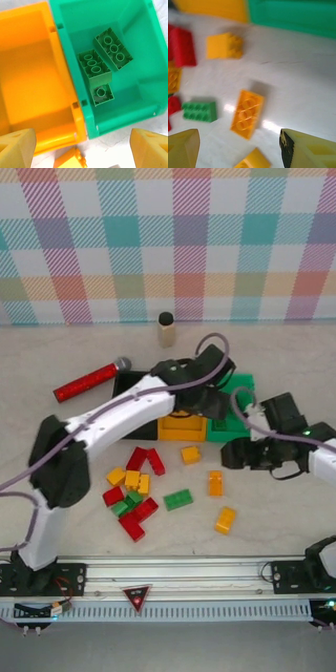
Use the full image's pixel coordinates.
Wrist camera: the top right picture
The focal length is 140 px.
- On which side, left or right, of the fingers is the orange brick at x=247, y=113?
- Right.
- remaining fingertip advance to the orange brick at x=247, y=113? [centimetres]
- Approx. 7.9 cm.
